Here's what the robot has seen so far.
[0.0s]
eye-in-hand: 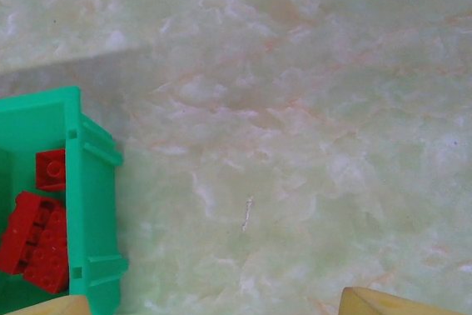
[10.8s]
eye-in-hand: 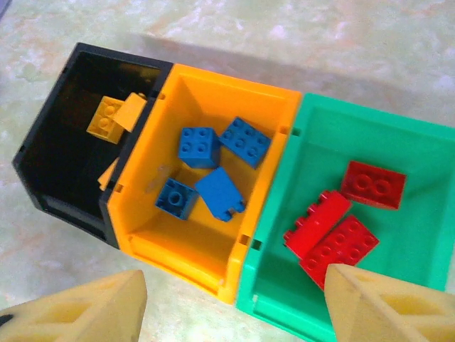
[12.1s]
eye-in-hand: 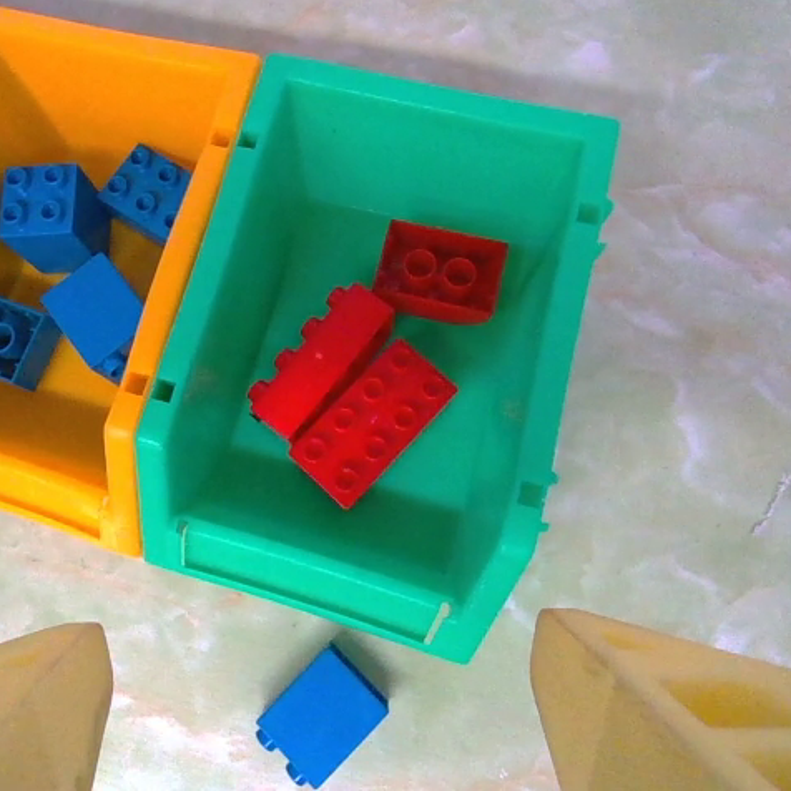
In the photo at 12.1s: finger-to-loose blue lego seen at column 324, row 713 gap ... 163 mm
